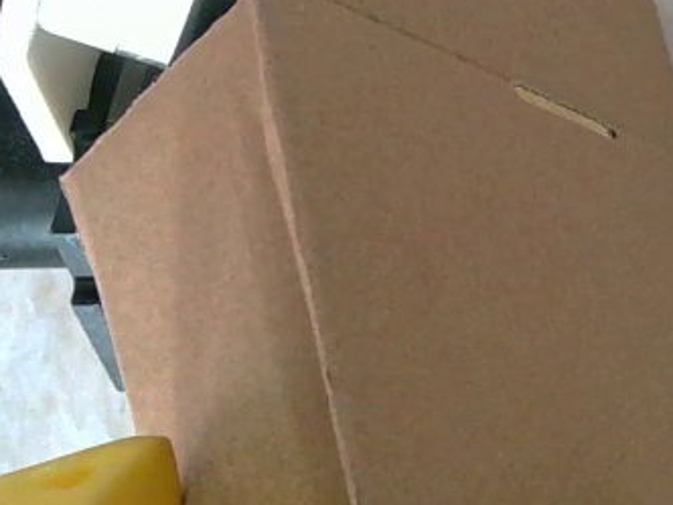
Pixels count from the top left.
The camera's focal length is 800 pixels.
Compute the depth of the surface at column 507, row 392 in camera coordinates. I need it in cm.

9.6 cm

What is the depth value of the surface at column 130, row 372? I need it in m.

0.109 m

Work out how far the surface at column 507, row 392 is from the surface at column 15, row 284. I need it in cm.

46.4 cm

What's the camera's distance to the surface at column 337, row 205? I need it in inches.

3.4 in

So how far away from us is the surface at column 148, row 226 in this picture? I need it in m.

0.106 m

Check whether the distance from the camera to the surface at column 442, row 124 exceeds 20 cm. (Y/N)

N

